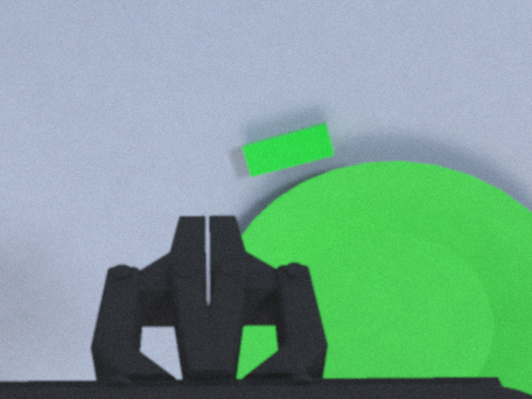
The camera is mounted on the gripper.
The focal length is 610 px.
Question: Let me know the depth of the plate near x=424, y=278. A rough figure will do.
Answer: roughly 0.37 m

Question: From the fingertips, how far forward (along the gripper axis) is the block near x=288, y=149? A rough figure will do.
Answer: roughly 0.18 m

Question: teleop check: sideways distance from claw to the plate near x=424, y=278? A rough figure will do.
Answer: right 0.13 m

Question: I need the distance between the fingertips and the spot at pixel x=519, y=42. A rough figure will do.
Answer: roughly 0.26 m

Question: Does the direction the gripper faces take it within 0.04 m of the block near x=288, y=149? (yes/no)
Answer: no

